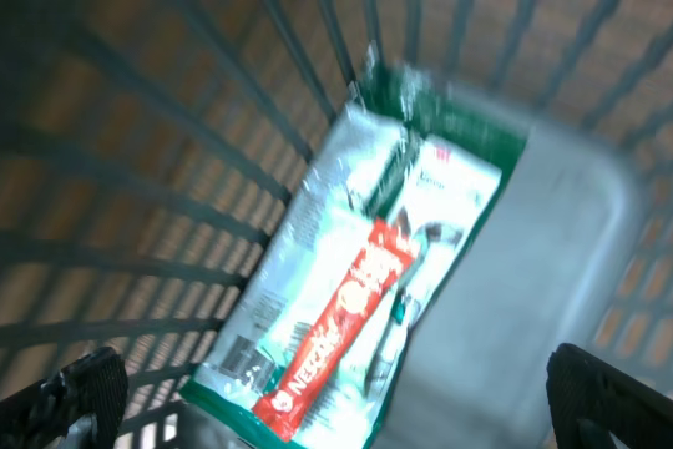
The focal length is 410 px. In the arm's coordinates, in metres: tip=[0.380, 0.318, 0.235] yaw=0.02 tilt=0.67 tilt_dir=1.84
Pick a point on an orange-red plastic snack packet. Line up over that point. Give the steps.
Orange-red plastic snack packet: pixel (388, 256)
Spot straight below the gripper: (386, 325)
Gap right in the picture: about 0.002 m
Gap up in the picture: about 0.047 m
Picture right, in the arm's axes = (cos(yaw), sin(yaw)) = (cos(0.02), sin(0.02)) = (1.000, 0.020)
Picture up, in the arm's axes = (-sin(yaw), cos(yaw)) = (-0.020, 1.000)
Move = gap right * picture right + gap up * picture up = 0.002 * (1.000, 0.020) + 0.047 * (-0.020, 1.000) = (0.001, 0.047) m
New position = tip + move = (0.380, 0.318) + (0.001, 0.047) = (0.381, 0.365) m
Length of the move = sqrt(0.001^2 + 0.047^2) = 0.047 m
Lined up before the move (within 0.02 m)? 0.047 >= 0.02, so no
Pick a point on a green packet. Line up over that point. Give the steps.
Green packet: pixel (395, 92)
Spot straight below the gripper: (386, 325)
Gap right in the picture: about 0.009 m
Gap up in the picture: about 0.179 m
Picture right, in the arm's axes = (cos(yaw), sin(yaw)) = (cos(0.02), sin(0.02)) = (1.000, 0.020)
Picture up, in the arm's axes = (-sin(yaw), cos(yaw)) = (-0.020, 1.000)
Move = gap right * picture right + gap up * picture up = 0.009 * (1.000, 0.020) + 0.179 * (-0.020, 1.000) = (0.005, 0.179) m
New position = tip + move = (0.380, 0.318) + (0.005, 0.179) = (0.385, 0.497) m
Length of the move = sqrt(0.005^2 + 0.179^2) = 0.179 m
Lined up before the move (within 0.02 m)? 0.179 >= 0.02, so no
